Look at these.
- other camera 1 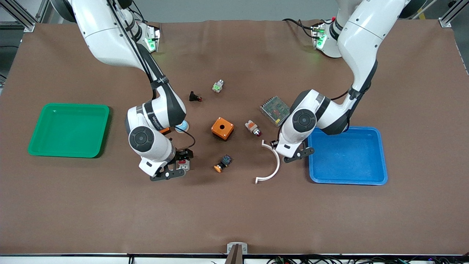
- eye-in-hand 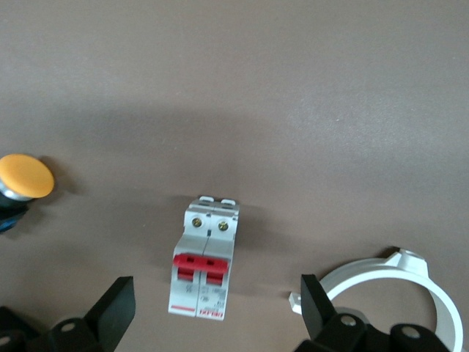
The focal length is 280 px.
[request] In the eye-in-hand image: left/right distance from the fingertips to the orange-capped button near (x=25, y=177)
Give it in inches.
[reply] left by 5.9 inches
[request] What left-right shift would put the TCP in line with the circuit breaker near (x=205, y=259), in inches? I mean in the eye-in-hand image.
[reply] left by 0.3 inches
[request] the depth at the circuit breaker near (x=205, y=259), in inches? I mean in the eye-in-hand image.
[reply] approx. 6.6 inches
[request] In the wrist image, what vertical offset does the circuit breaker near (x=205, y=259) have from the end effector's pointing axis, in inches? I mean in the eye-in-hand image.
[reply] up by 0.4 inches
